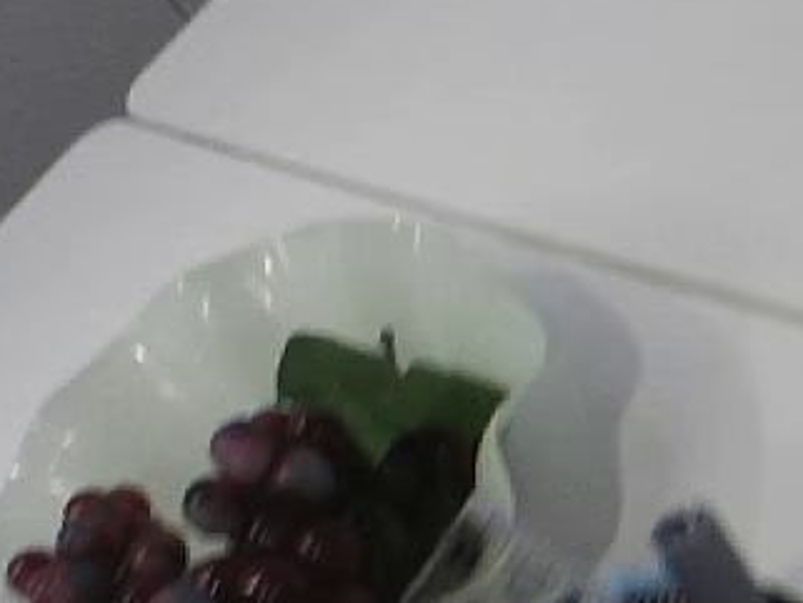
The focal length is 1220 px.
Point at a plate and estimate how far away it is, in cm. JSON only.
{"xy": [193, 364], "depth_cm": 47.1}
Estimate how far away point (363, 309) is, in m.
0.44
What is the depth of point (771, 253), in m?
0.41
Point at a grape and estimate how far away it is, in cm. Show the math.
Location: (243, 451)
Endpoints: (211, 454), (276, 454)
Apparent span = 276 - 211 = 65 px
Real span: about 1.8 cm
Distance from the camera = focal length * real span / apparent span = 1220 * 1.8 / 65 = 33.8 cm
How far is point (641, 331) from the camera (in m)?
0.42
